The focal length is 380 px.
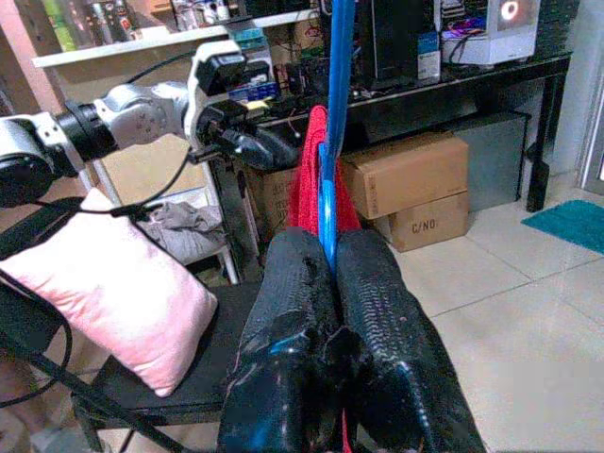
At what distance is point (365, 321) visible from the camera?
0.063 metres

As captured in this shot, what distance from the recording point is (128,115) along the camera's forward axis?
1.314ft

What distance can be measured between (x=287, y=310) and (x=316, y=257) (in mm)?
18

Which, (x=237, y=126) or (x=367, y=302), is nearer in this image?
(x=367, y=302)

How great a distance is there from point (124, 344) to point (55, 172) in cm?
47.2

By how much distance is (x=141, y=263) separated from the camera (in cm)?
80.4

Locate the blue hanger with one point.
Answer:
[334,94]

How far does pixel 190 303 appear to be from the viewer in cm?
86.3

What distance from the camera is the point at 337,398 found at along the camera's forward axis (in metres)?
0.058

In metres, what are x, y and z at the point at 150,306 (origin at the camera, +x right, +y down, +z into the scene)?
(-0.306, 0.176, 0.781)

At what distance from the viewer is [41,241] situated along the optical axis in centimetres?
72.9

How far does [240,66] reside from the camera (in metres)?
0.378

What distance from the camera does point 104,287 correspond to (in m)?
0.736

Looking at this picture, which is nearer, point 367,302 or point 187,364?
point 367,302

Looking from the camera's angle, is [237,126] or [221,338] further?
[221,338]

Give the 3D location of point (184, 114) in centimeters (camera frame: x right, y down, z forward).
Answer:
(-12.9, -11.9, 42.7)

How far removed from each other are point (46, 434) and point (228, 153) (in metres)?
1.155

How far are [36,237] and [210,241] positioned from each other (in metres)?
0.782
